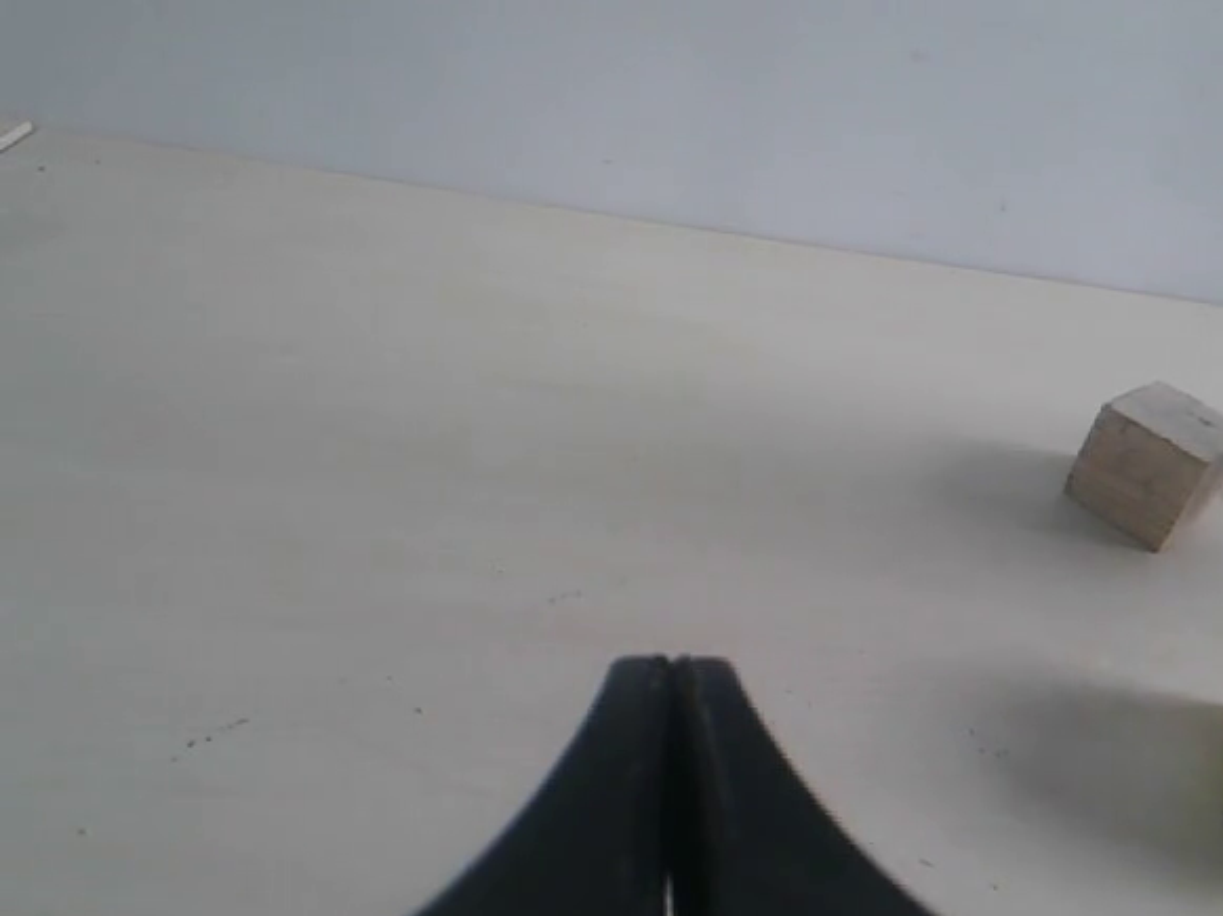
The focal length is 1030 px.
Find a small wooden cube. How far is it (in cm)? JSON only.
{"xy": [1158, 458], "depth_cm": 44.3}
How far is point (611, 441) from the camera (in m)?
0.464
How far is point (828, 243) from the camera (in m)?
0.675
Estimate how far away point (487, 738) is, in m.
0.324
